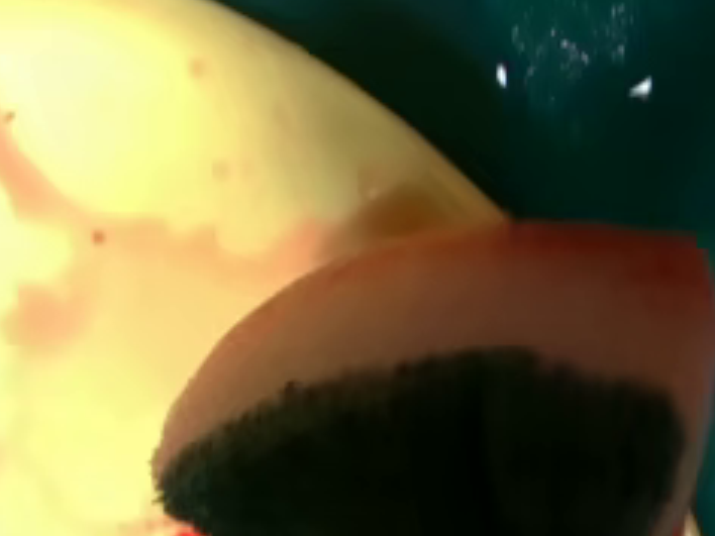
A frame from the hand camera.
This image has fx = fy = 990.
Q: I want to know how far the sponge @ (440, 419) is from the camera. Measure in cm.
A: 8.8 cm
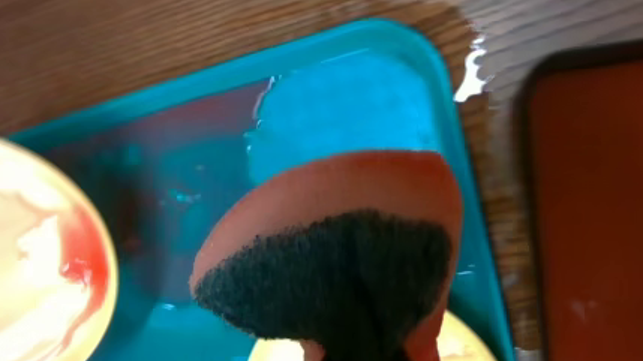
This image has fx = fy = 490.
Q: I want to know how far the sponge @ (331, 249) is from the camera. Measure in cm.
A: 8.6 cm
